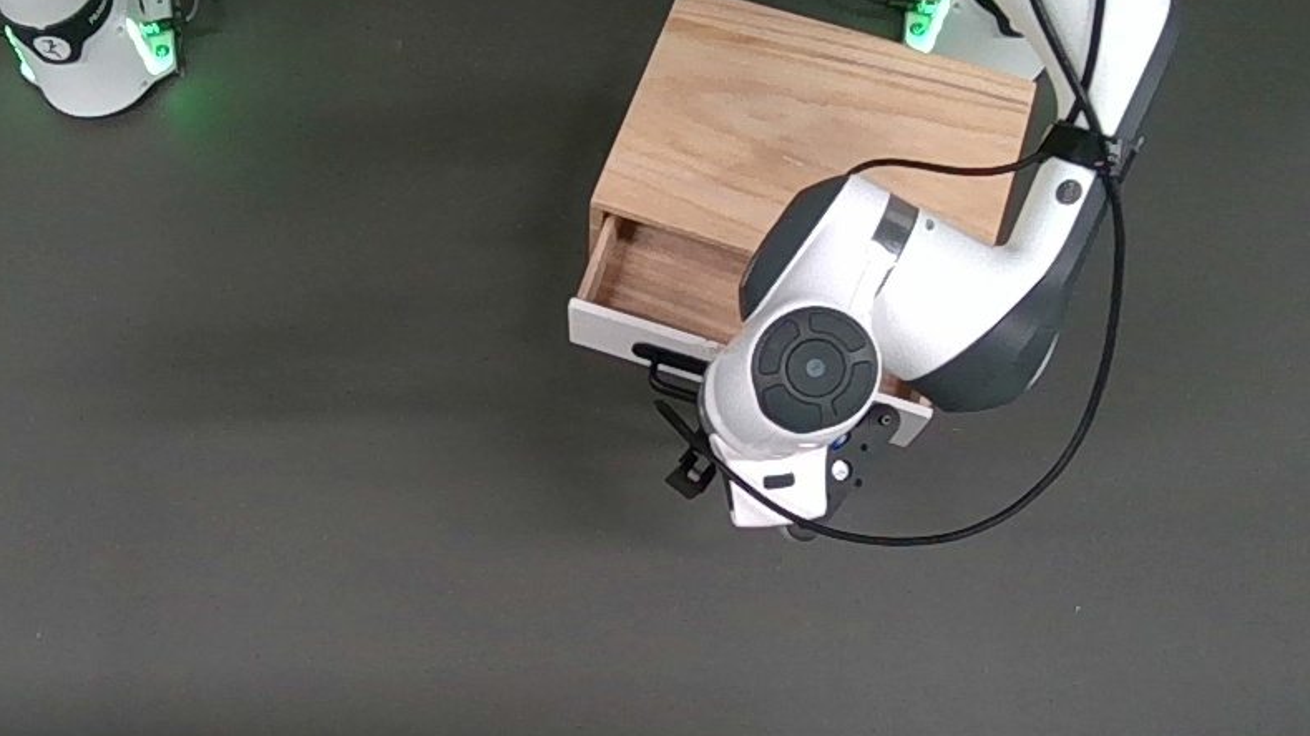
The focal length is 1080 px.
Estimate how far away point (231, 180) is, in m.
1.23
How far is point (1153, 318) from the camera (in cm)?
112.1
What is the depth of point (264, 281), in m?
1.19
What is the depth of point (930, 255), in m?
0.62
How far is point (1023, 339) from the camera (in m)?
0.61
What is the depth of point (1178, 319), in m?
1.12
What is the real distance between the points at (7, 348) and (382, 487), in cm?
44.4
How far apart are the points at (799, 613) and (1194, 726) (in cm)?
36.1
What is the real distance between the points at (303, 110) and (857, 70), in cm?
62.2
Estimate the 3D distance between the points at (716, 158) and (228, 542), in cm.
59.7
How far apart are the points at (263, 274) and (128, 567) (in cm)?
34.4
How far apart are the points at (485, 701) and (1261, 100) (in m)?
1.08
